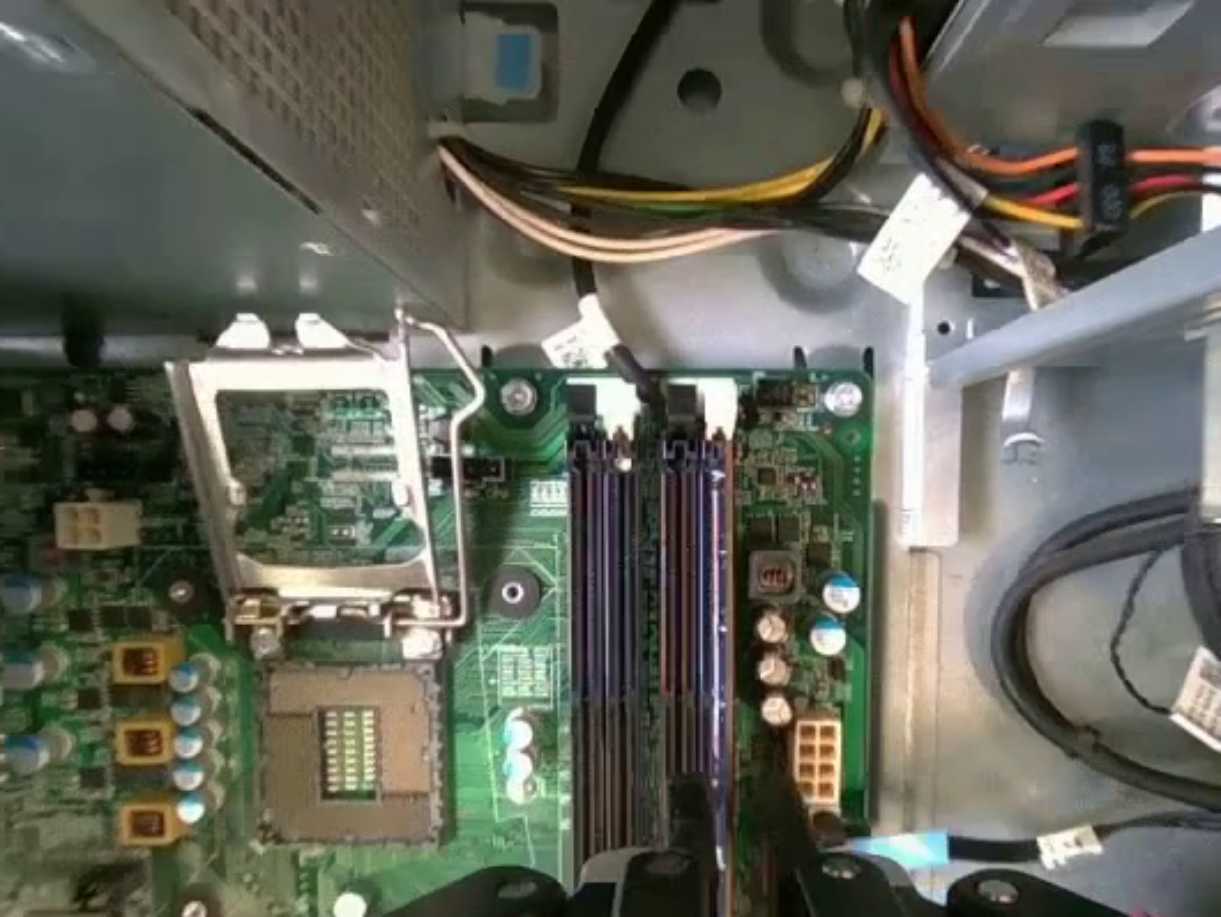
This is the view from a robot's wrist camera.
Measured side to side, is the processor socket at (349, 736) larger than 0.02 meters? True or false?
true
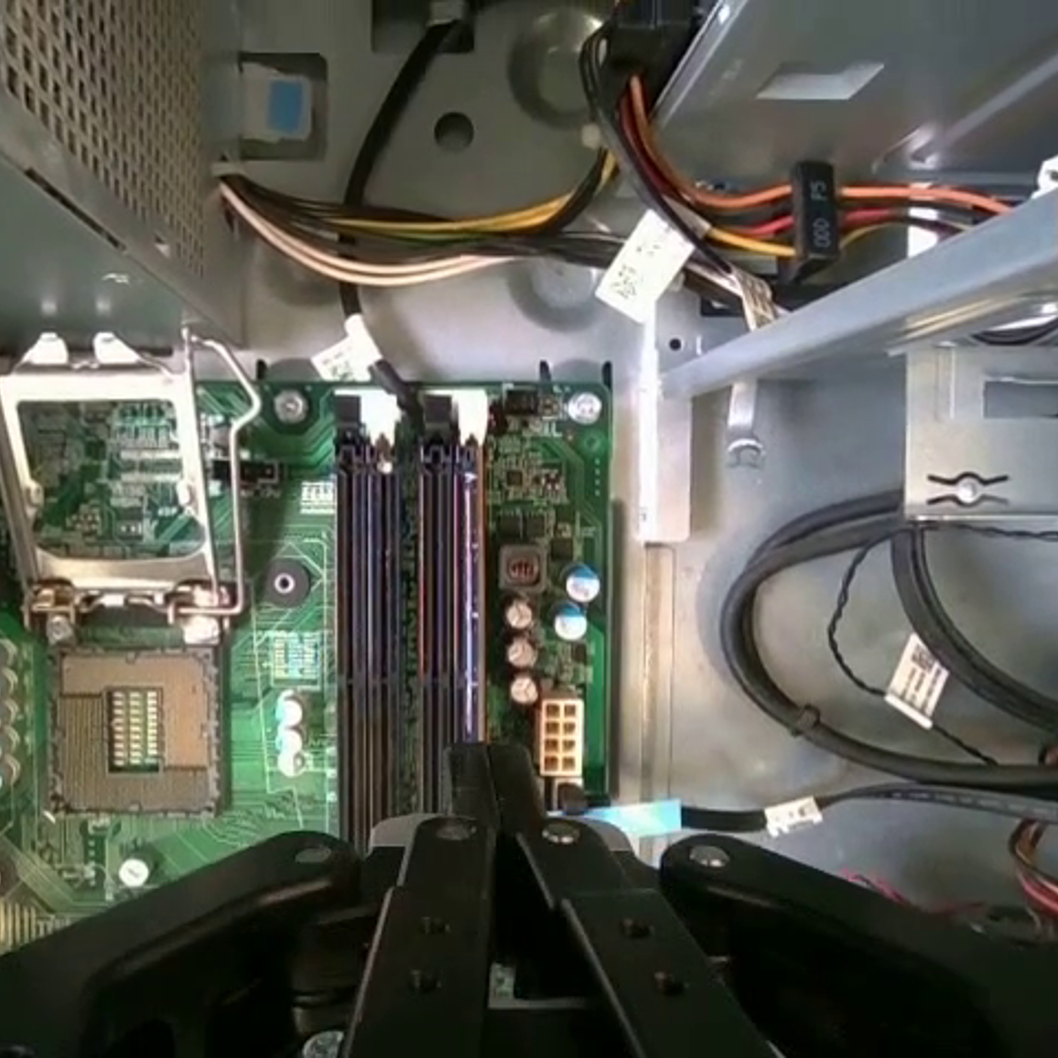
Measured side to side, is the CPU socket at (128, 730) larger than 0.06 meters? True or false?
false
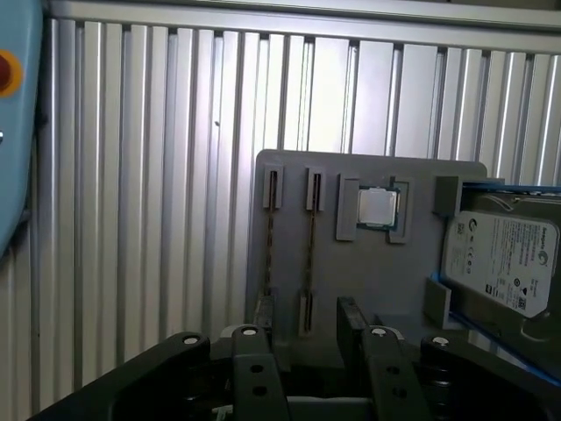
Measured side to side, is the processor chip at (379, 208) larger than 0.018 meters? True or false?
true
